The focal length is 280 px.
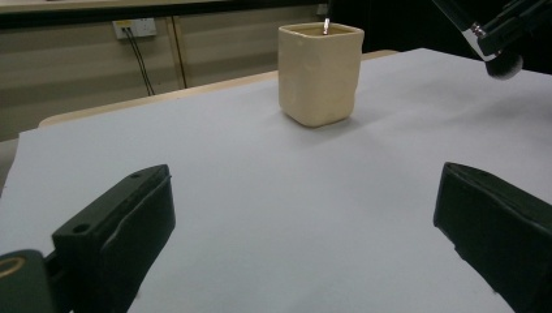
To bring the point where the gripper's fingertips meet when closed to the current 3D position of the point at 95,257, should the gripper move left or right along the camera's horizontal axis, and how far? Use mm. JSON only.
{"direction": "left", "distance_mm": 47}

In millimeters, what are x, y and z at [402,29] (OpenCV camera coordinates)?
(584, -588, 1297)

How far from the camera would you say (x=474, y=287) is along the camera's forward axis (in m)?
0.177

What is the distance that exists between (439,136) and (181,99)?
14.20 inches

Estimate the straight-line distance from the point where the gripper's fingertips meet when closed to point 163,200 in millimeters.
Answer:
52

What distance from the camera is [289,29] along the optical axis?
1.138 ft

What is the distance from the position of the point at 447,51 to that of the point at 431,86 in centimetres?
83.8

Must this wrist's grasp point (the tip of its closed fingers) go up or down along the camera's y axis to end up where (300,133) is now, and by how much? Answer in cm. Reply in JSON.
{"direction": "up", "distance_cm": 3.5}

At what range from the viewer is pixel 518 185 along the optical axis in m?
0.258

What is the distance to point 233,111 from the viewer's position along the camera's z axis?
0.398 meters

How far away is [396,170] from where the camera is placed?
28.0 centimetres

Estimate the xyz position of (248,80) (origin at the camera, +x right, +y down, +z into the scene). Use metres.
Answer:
(-0.058, -0.155, 0.572)

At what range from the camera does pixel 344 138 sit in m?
0.331

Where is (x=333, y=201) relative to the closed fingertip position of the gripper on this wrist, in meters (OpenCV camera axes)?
(0.040, 0.031, 0.130)

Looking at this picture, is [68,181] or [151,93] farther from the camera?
[151,93]

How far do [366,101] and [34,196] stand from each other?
0.412m

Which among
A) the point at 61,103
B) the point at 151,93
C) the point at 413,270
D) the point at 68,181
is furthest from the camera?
the point at 151,93

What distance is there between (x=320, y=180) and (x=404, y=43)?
1.308 metres

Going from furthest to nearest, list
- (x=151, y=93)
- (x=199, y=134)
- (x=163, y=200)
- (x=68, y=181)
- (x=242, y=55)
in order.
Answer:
(x=242, y=55) > (x=151, y=93) > (x=199, y=134) > (x=68, y=181) > (x=163, y=200)

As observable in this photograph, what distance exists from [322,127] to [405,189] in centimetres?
13.5

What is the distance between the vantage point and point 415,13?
1211mm

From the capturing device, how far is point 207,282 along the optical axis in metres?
0.182

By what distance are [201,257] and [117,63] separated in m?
1.365

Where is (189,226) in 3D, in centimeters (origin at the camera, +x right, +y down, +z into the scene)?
(-6.9, 5.5, 22.2)

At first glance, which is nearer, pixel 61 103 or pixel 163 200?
pixel 163 200

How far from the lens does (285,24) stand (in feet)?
5.531

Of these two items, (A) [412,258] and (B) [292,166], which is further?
(B) [292,166]
